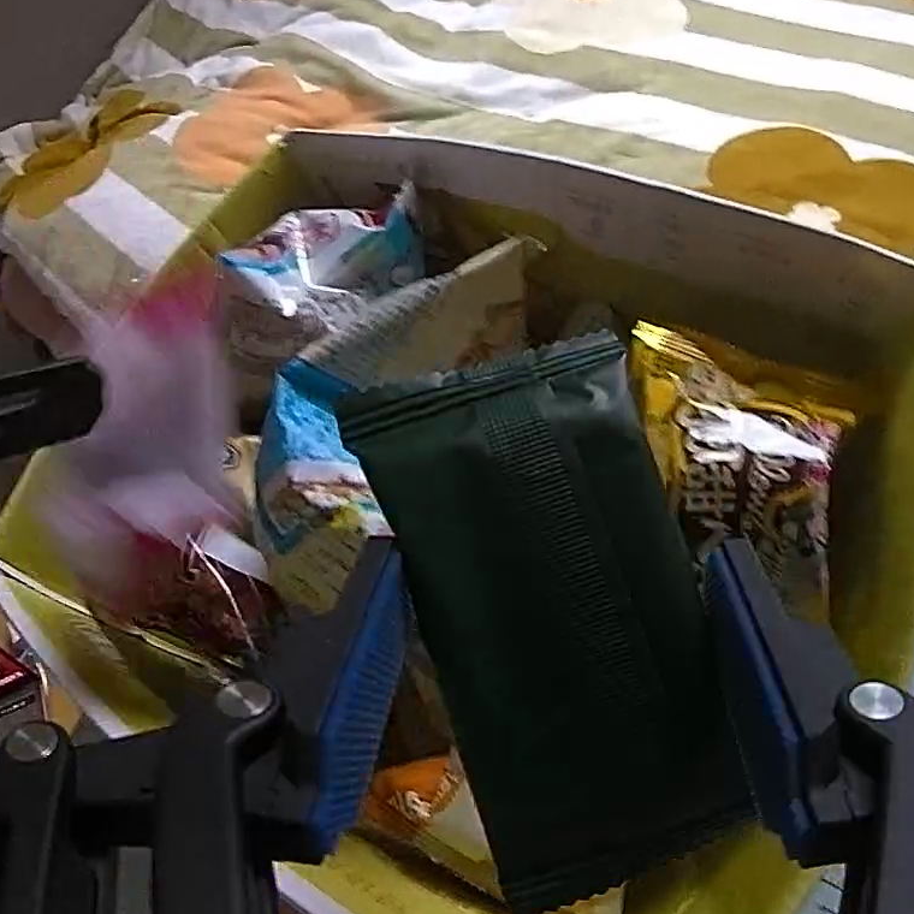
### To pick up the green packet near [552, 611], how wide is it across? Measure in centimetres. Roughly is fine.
Best guess: 4 cm.

